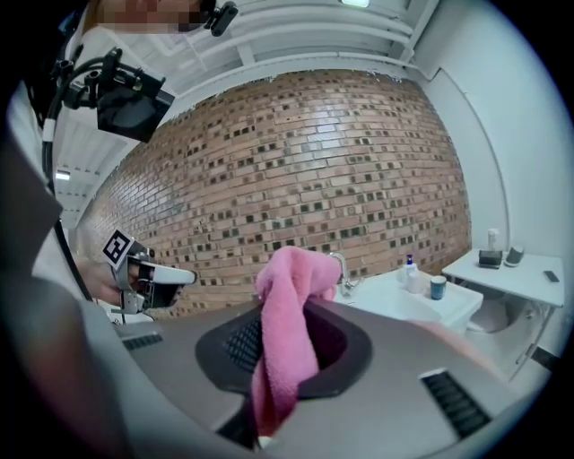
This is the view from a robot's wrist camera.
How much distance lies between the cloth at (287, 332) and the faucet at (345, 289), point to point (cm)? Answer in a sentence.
The 3D distance between the cloth at (287, 332) and the faucet at (345, 289) comes to 74.2 cm.
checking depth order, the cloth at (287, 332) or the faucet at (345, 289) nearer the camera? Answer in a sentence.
Between the cloth at (287, 332) and the faucet at (345, 289), the one closer to the camera is the cloth.
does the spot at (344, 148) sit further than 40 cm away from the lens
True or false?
True.
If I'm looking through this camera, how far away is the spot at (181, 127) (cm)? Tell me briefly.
The depth at the spot at (181, 127) is 84.1 cm.
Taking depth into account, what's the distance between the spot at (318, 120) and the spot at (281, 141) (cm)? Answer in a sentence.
The Euclidean distance from the spot at (318, 120) to the spot at (281, 141) measures 29.2 cm.
